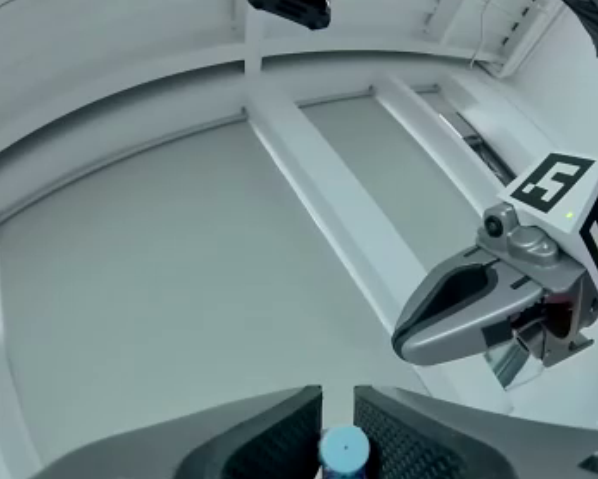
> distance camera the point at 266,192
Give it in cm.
115.9 cm.
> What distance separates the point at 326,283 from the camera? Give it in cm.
Looks like 100.1 cm.
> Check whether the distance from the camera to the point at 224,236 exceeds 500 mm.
yes
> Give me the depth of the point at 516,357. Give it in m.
Roughly 0.998 m from the viewpoint.
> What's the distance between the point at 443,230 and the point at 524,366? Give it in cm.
Looks like 86.3 cm.
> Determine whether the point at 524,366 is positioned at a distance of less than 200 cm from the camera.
yes
